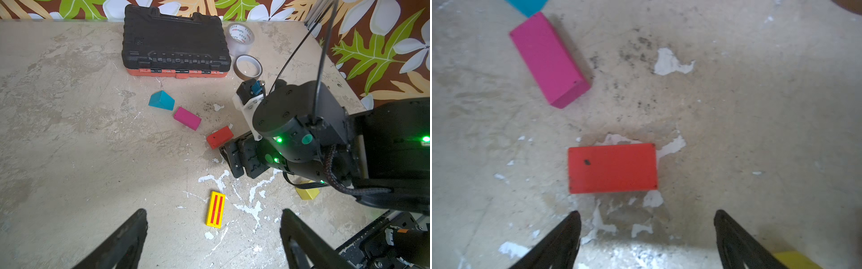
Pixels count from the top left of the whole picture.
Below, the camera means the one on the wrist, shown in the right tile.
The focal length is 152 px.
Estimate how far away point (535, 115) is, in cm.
12.0
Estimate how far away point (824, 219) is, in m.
0.108
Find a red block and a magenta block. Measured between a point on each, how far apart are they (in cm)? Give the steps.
Red block: at (612, 168), depth ≈ 10.1 cm
Magenta block: at (549, 59), depth ≈ 10.6 cm
Difference in the image plane ≈ 8.3 cm
Depth difference = 10.6 - 10.1 = 0.5 cm
Distance = sqrt(difference in the image plane^2 + depth difference^2) = sqrt(8.3^2 + 0.5^2) = 8.3 cm
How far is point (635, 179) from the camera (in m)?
0.100
